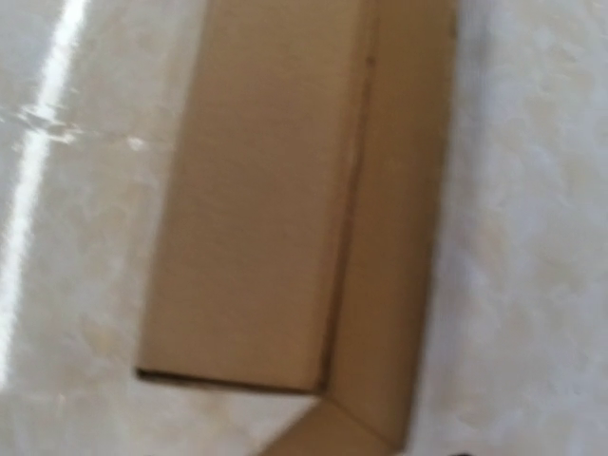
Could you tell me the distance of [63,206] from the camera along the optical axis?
0.204m

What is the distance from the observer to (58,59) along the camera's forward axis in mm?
209

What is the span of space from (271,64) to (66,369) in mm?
158

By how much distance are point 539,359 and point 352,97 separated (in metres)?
0.194

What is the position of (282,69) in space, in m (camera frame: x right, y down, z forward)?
(-0.005, -0.046, 0.136)

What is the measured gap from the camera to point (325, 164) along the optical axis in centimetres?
13.9

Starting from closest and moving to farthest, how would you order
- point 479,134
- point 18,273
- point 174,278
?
point 174,278
point 18,273
point 479,134

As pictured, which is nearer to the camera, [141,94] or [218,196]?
[218,196]

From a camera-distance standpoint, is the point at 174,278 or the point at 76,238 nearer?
the point at 174,278

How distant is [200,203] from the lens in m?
0.128

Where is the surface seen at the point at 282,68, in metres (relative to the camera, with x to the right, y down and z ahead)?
(-0.005, -0.046, 0.136)

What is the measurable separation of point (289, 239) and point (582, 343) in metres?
0.217

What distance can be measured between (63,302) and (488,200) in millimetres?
216

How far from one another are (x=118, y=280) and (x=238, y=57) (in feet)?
0.397

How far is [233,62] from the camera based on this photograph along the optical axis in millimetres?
132

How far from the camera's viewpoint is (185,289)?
124 mm

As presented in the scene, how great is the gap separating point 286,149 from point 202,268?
0.133ft

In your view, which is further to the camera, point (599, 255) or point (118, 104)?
point (599, 255)

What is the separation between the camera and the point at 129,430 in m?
0.202

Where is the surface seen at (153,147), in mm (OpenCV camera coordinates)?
(-67, -37, 215)

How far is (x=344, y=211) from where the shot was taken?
140 mm

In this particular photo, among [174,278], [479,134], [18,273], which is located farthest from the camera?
[479,134]

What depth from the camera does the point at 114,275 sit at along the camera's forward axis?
0.678 feet
